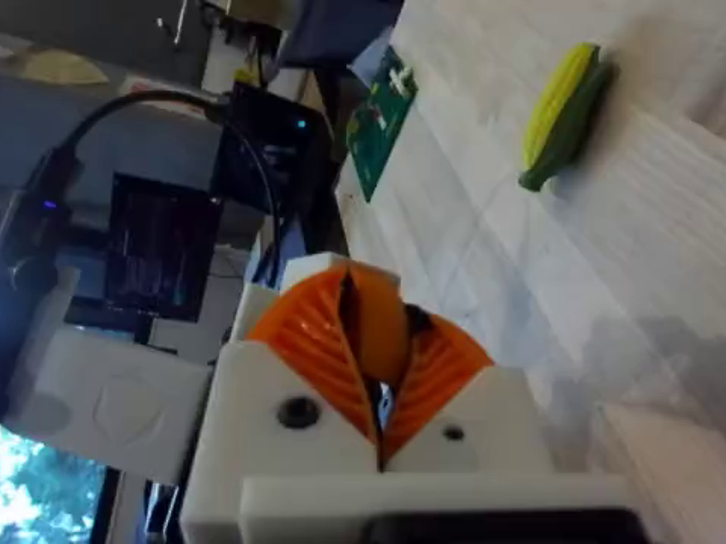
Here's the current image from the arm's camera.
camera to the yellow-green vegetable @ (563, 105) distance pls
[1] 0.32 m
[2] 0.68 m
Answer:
[1]
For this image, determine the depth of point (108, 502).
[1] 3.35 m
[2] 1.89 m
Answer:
[1]
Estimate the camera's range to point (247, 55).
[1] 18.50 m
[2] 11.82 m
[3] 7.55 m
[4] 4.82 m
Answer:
[4]
